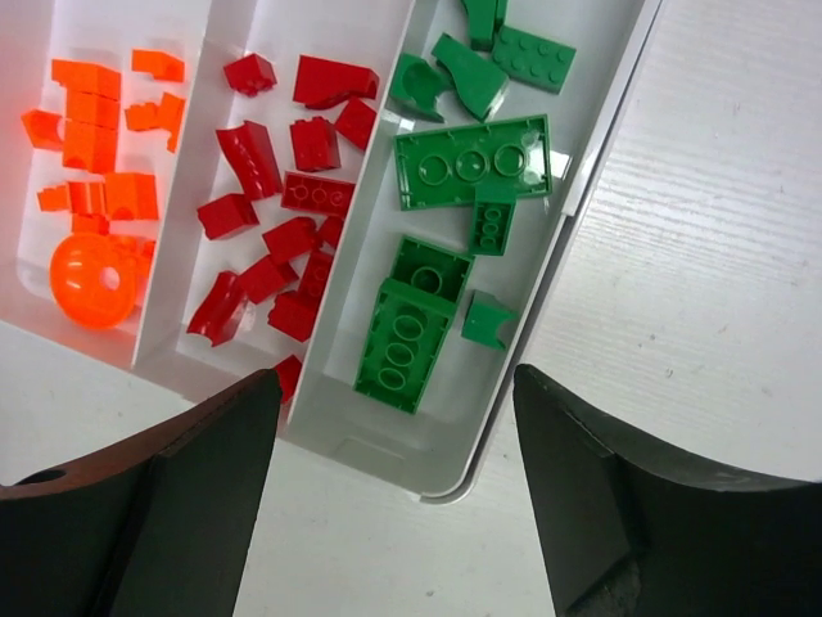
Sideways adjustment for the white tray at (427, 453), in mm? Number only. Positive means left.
-12
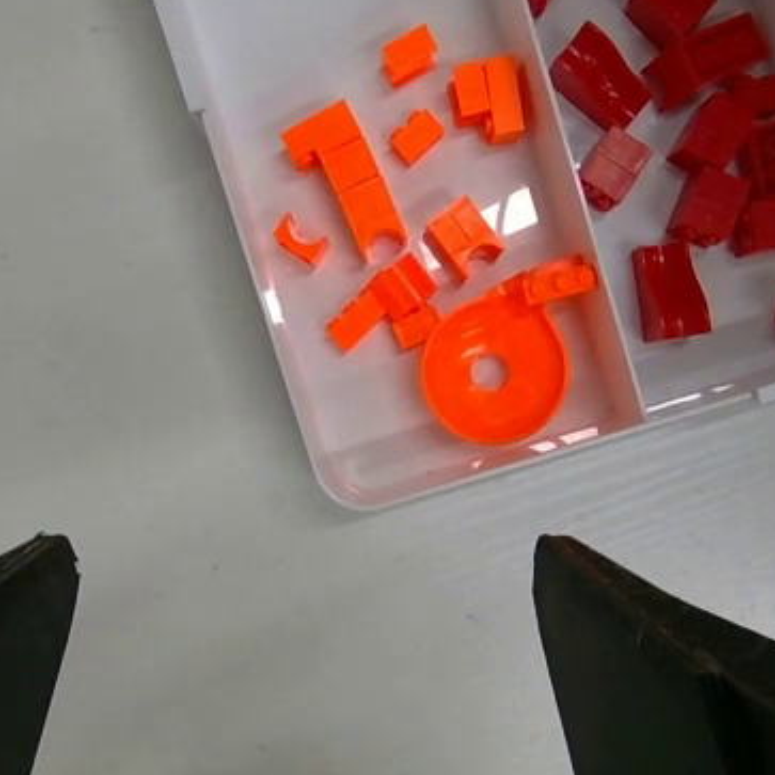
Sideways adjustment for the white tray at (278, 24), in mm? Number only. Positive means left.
+11
